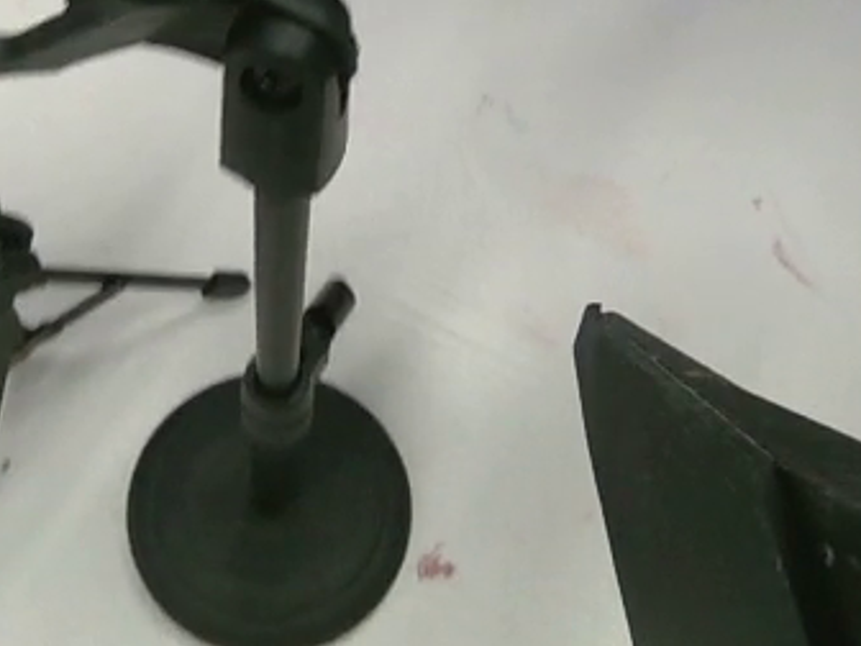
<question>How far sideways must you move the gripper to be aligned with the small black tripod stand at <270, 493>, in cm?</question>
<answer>The off-center distance of the small black tripod stand at <270, 493> from the gripper centerline is 1.8 cm left.</answer>
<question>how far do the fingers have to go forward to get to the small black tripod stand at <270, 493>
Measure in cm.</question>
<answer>The approach-axis offset between the TCP and the small black tripod stand at <270, 493> is 8.5 cm.</answer>
